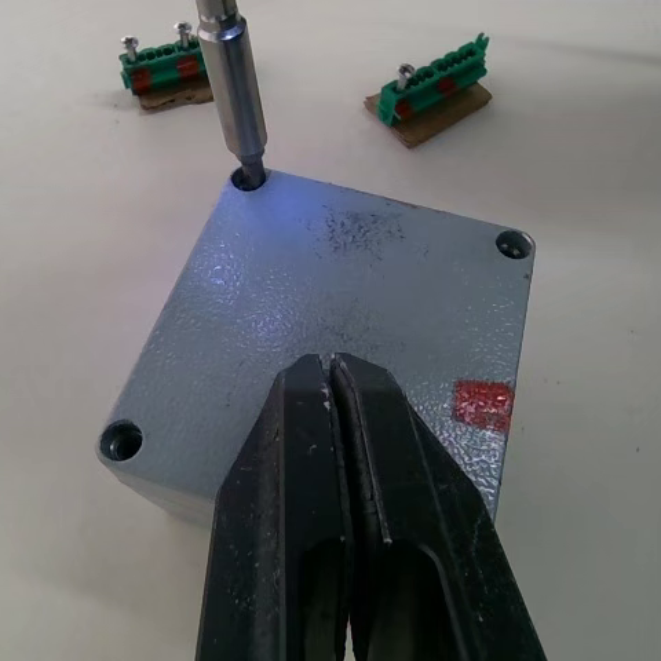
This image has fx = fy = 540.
**How much jaw opening does the green terminal block located at (449,75) require?**
0.013m

**Estimate how far from the lens the green terminal block located at (449,75) is.**
0.192m

**Let me know the length of the green terminal block located at (449,75).**
0.043m

